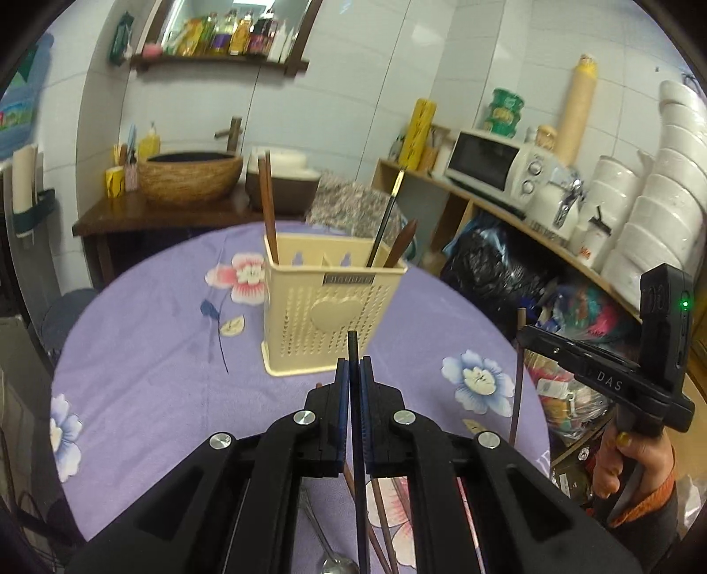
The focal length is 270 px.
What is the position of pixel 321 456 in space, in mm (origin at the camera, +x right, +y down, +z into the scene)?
(-9, 45, 66)

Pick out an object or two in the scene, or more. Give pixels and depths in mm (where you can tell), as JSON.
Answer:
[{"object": "cream utensil holder", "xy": [330, 310], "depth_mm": 270}, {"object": "black chopstick", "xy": [359, 464]}, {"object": "purple tablecloth", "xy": [145, 375], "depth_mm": 238}]

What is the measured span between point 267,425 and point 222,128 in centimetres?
113.6

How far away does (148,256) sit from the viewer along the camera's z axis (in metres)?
0.835

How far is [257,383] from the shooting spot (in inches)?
11.41

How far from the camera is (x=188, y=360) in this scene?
28.1 centimetres

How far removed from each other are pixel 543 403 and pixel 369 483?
0.582 metres

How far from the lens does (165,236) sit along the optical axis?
874mm

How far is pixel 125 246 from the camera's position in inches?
27.65

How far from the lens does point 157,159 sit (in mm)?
684

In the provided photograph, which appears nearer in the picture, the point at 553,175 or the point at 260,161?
the point at 260,161

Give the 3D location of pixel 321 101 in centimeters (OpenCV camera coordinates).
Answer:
(-14.9, -86.8, 97.4)

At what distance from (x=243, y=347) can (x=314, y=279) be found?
160mm

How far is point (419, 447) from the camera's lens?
0.064m

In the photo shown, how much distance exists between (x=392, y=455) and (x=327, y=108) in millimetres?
1303

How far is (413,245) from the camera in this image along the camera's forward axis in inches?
48.20

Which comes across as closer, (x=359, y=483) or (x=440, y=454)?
(x=440, y=454)

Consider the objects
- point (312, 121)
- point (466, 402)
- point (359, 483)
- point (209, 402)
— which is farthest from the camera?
point (312, 121)
